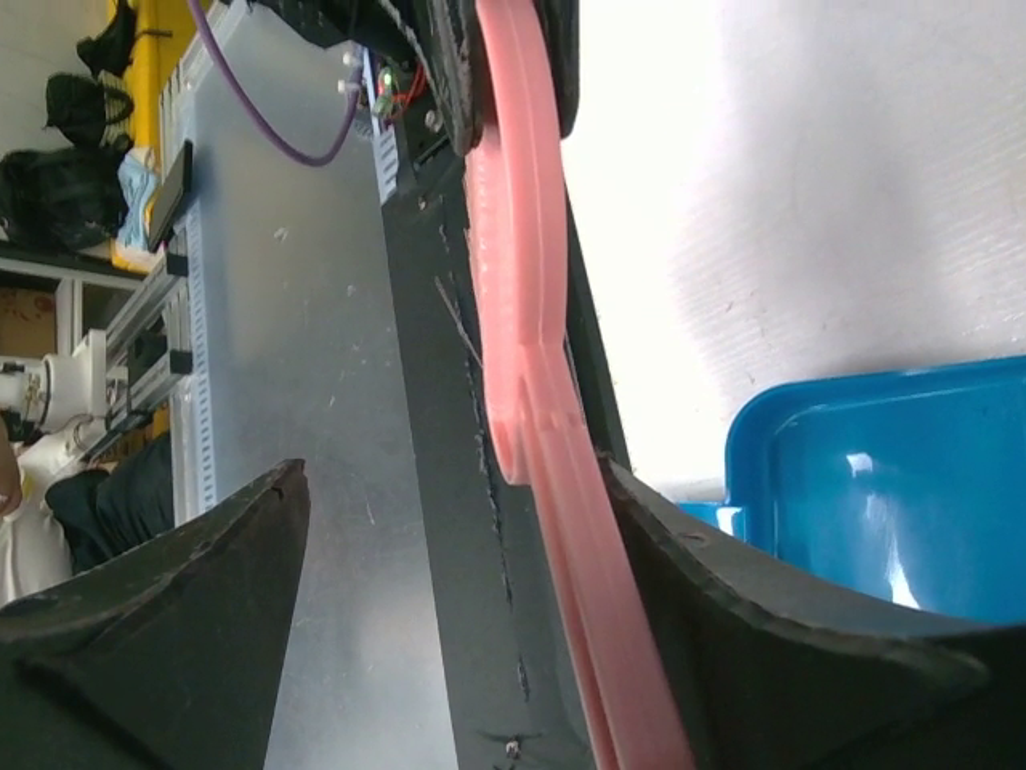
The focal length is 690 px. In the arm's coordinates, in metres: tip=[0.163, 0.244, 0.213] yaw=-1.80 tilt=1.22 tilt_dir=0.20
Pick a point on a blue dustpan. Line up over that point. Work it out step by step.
Blue dustpan: pixel (914, 477)
Going straight down, the gripper lands at: (810, 480)
Error right in the image ≈ 0.037 m
Error up in the image ≈ 0.000 m
Image right, in the arm's axes = (cos(yaw), sin(yaw)) = (cos(-1.80), sin(-1.80)) = (-0.227, -0.974)
Image up, in the arm's axes = (-sin(yaw), cos(yaw)) = (0.974, -0.227)
Move = error right × image right + error up × image up = 0.037 × (-0.227, -0.974) + 0.000 × (0.974, -0.227) = (-0.008, -0.036) m
Target = tip + move = (0.163, 0.244) + (-0.008, -0.036) = (0.155, 0.208) m
Length of the move = √((-0.008)² + (-0.036)²) = 0.037 m
Lined up to begin with (within 0.02 m)? 0.037 ≥ 0.02, so no
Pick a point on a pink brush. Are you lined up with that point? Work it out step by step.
Pink brush: pixel (517, 204)
Going straight down, the gripper lands at: (810, 480)
Error right in the image ≈ 0.044 m (measured parallel to the ground, though from here the point appears left of the landing spot)
Error up in the image ≈ 0.040 m
Image right, in the arm's axes = (cos(yaw), sin(yaw)) = (cos(-1.80), sin(-1.80)) = (-0.227, -0.974)
Image up, in the arm's axes = (-sin(yaw), cos(yaw)) = (0.974, -0.227)
Move = error right × image right + error up × image up = 0.044 × (-0.227, -0.974) + 0.040 × (0.974, -0.227) = (0.029, -0.052) m
Target = tip + move = (0.163, 0.244) + (0.029, -0.052) = (0.192, 0.192) m
Length of the move = √(0.029² + (-0.052)²) = 0.060 m
Lined up (within 0.02 m)? 0.060 ≥ 0.02, so no
